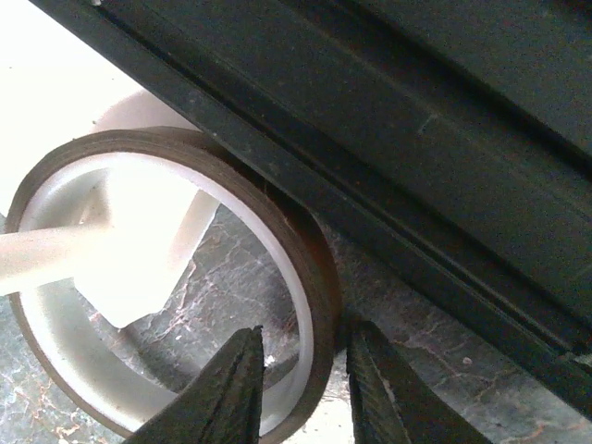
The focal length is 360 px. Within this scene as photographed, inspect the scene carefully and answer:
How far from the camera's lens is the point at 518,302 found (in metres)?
0.061

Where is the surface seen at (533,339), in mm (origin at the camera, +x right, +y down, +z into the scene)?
(41, 21, 61)

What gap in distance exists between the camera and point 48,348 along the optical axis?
10.2cm

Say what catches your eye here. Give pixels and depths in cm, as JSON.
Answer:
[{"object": "brown tape roll", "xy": [296, 241], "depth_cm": 7.4}, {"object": "black extrusion", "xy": [416, 139], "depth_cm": 5.9}]

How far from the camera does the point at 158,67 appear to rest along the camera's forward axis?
0.217 ft

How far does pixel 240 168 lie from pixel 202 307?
0.057 metres

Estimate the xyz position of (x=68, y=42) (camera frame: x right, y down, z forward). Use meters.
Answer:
(-0.064, -0.050, 0.101)

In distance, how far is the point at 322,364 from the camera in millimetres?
80

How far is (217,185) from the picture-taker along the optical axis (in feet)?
0.237

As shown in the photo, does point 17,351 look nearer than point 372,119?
No

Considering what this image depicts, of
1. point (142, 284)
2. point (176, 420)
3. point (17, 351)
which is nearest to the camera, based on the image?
point (176, 420)

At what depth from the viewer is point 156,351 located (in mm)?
121

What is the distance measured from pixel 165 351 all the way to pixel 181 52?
0.095 meters

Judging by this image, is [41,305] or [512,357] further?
[41,305]

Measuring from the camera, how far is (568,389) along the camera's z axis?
0.061 m

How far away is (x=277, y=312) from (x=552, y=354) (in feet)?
0.213

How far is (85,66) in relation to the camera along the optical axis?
3.92 inches

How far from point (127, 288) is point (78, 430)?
82mm
